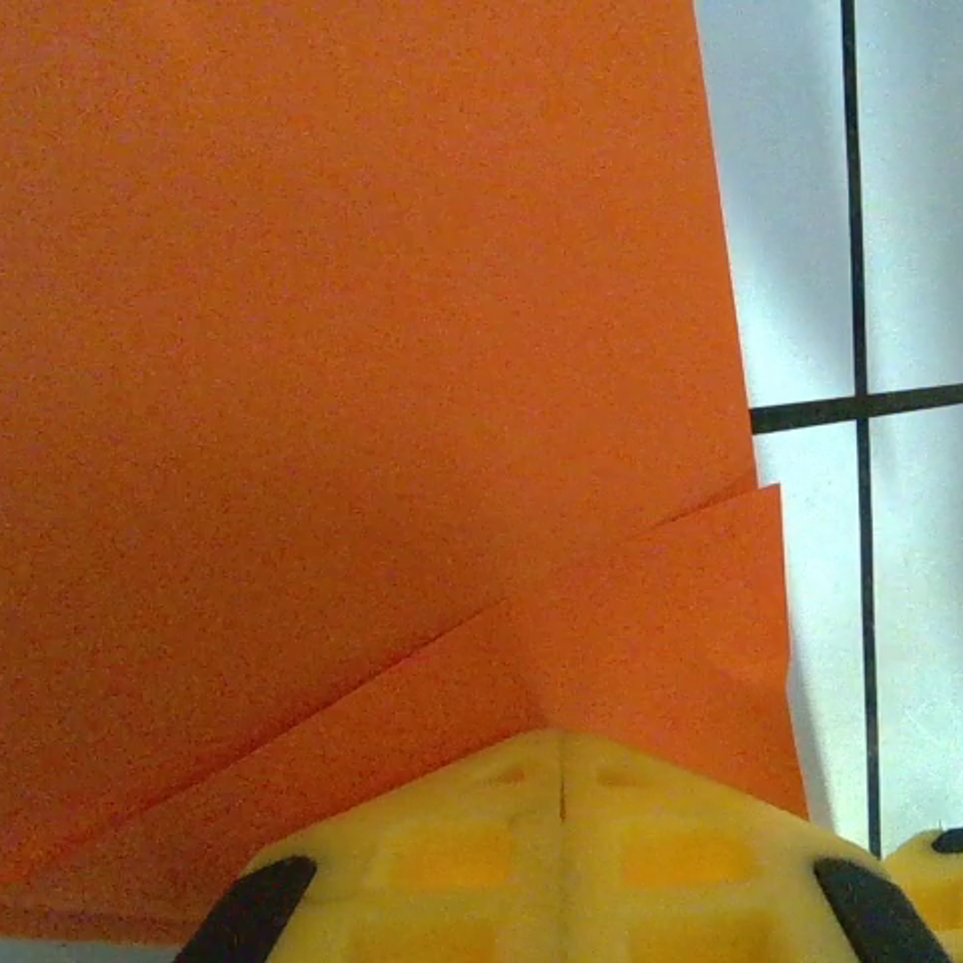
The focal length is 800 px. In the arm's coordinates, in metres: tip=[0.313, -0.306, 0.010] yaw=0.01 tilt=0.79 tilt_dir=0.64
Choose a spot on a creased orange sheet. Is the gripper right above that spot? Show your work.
Creased orange sheet: pixel (653, 643)
Where the gripper would land: (542, 770)
Error right in the image ≈ 0.017 m
Error up in the image ≈ 0.013 m
Image right, in the arm's axes = (cos(yaw), sin(yaw)) = (cos(0.01), sin(0.01)) = (1.000, 0.010)
Image up, in the arm's axes = (-sin(yaw), cos(yaw)) = (-0.010, 1.000)
Move = error right * image right + error up * image up = 0.017 * (1.000, 0.010) + 0.013 * (-0.010, 1.000) = (0.017, 0.013) m
Goal = tip + move = (0.313, -0.306) + (0.017, 0.013) = (0.330, -0.293) m
Distance to move = sqrt(0.017^2 + 0.013^2) = 0.021 m
Lined up (within 0.02 m)? 0.021 >= 0.02, so no
